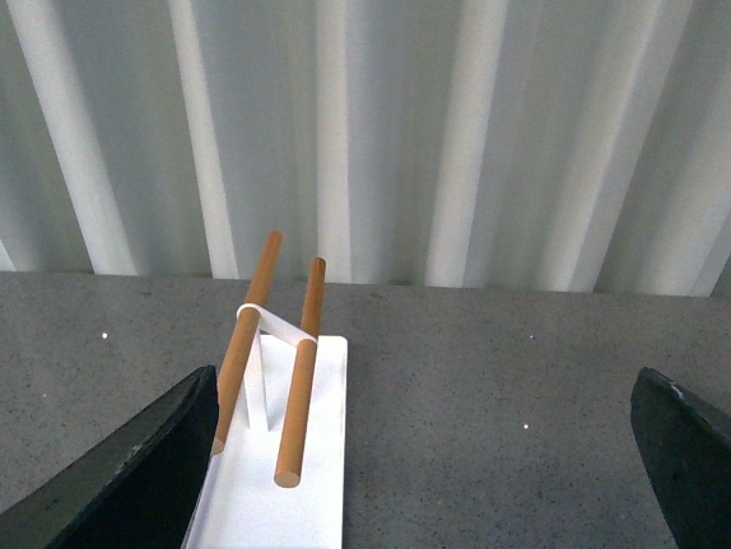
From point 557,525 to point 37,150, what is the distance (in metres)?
0.69

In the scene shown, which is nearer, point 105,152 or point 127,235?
point 105,152

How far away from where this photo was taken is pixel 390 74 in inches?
21.49

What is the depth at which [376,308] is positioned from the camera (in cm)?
62.9

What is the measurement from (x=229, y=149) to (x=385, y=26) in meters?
0.21

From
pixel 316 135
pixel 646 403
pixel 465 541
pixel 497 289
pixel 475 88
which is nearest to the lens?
pixel 646 403

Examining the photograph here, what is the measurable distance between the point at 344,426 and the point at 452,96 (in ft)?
1.21

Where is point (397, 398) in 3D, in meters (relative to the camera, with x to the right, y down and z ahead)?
(0.032, 0.121, 0.497)

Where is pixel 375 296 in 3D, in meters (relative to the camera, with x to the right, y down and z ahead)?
(0.012, 0.028, 0.656)

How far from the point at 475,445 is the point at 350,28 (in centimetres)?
41.0

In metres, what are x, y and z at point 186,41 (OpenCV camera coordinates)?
(-0.177, -0.230, 0.504)

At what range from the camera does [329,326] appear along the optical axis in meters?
0.59

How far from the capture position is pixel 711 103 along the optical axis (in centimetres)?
56.7

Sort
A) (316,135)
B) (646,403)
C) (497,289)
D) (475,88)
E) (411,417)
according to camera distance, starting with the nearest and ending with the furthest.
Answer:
(646,403) → (411,417) → (475,88) → (316,135) → (497,289)

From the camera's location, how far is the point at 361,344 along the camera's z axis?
567 millimetres

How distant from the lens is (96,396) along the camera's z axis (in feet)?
1.58

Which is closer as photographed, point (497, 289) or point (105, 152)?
point (105, 152)

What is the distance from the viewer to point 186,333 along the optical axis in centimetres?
57.1

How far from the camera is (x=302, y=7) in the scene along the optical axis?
1.744 ft

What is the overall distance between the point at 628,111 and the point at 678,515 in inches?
22.03

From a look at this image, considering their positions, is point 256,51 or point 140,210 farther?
point 140,210

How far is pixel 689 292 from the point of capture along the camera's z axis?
0.68 metres

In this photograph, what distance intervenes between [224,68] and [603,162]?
0.43 m
